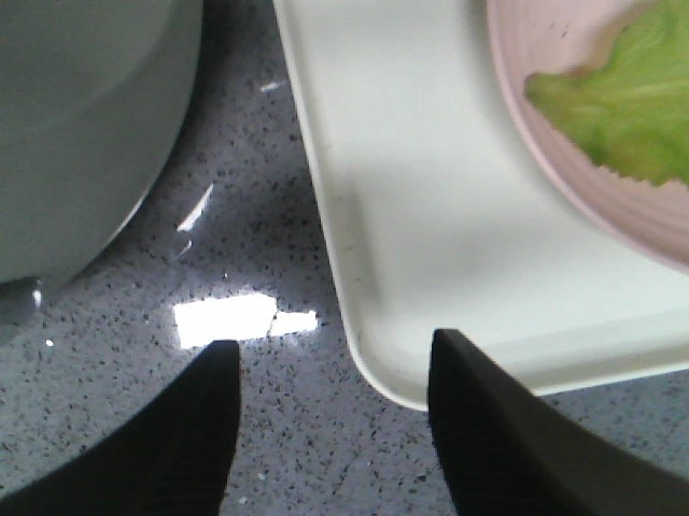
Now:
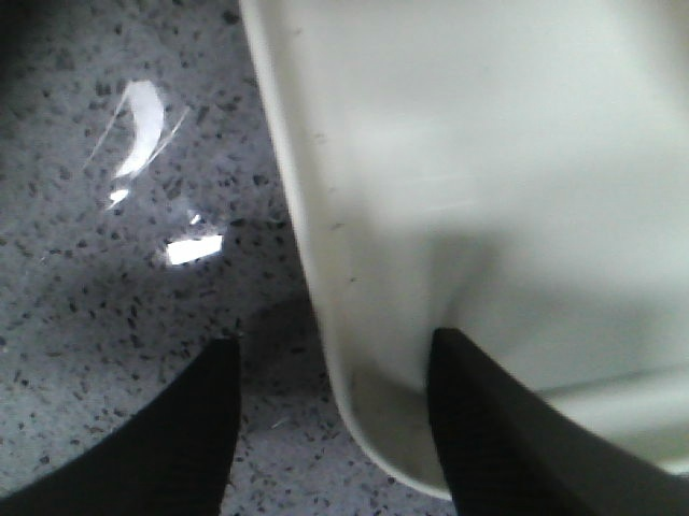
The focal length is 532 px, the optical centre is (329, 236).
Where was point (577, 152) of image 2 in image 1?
[479, 208]
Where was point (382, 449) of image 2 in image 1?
[375, 379]
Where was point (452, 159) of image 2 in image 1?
[413, 211]
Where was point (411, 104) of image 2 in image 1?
[390, 181]
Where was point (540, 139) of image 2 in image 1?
[460, 201]
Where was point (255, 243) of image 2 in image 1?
[303, 257]
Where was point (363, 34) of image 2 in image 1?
[365, 146]
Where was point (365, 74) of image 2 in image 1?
[366, 166]
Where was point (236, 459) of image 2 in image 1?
[286, 392]
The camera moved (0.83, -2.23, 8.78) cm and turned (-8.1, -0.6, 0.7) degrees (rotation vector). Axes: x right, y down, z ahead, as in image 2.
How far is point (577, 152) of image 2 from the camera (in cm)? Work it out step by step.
In image 1: (479, 208)
Lens distortion: small
With the camera's turn undone = (479, 208) rotated by (8.1, 0.6, -0.7) degrees = (487, 129)
Shift in x = 487 - 577 = -90 px
Pixels from centre = 487 - 329 = 158 px
Depth = (focal length × move right - pixels from centre × move ahead) / shift = (532 × 0.83 - 158 × 8.78) / (-90) = (441.56 - 1387.24) / (-90) = -945.68 / (-90) = 10.5 cm
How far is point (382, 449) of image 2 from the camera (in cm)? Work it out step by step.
In image 1: (375, 379)
Lens distortion: small
With the camera's turn undone = (375, 379) rotated by (8.1, 0.6, -0.7) degrees = (381, 300)
Shift in y = 300 - 449 = -149 px
Pixels from centre = 300 - 236 = 64 px
Depth = (focal length × move down - pixels from centre × move ahead) / shift = (532 × (-2.23) - 64 × 8.78) / (-149) = (-1186.36 - 561.92) / (-149) = -1748.28 / (-149) = 11.7 cm
